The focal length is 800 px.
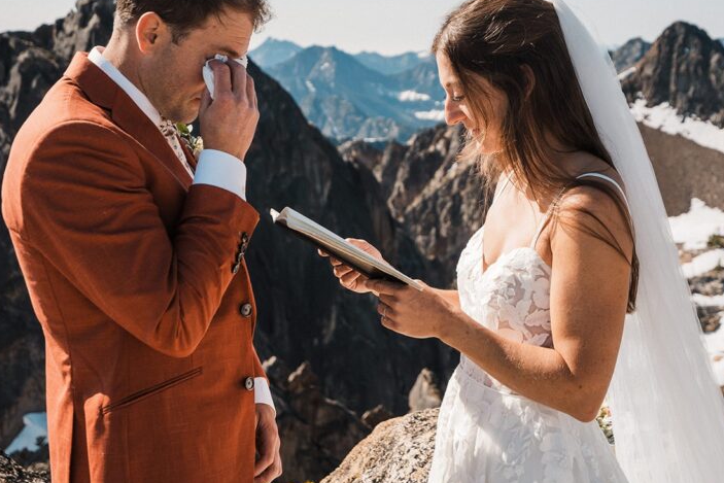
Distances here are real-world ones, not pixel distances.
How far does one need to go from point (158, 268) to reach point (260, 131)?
59.5 metres

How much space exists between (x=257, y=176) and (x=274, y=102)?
6.51 m

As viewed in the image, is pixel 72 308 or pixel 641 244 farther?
pixel 641 244

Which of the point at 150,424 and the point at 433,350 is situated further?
the point at 433,350

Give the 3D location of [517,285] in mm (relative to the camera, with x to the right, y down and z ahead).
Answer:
(596, 169, 3077)

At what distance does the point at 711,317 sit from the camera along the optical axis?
52.7 m

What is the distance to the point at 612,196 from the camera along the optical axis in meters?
2.87

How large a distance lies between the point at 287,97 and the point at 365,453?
2341 inches

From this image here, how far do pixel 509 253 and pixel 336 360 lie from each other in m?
52.6

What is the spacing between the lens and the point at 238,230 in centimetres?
262

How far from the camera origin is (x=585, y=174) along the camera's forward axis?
293 centimetres

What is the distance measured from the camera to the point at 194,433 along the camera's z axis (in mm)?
2777

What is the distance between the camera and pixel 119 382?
2.64 meters

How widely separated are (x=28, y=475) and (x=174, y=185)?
419 cm

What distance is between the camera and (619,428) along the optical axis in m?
3.63

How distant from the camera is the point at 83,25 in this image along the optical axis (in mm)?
49604

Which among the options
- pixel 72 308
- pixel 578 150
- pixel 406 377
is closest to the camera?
pixel 72 308

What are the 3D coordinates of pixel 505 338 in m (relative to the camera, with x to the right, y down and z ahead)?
(0.53, 0.36, 3.00)

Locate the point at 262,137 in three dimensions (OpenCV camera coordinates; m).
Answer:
(-7.42, -7.75, 59.36)

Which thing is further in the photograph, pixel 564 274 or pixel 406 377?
pixel 406 377

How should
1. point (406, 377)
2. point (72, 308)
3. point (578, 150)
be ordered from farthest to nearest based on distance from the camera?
point (406, 377), point (578, 150), point (72, 308)

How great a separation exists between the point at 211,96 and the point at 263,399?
4.45ft

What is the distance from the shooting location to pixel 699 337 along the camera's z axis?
3413 millimetres
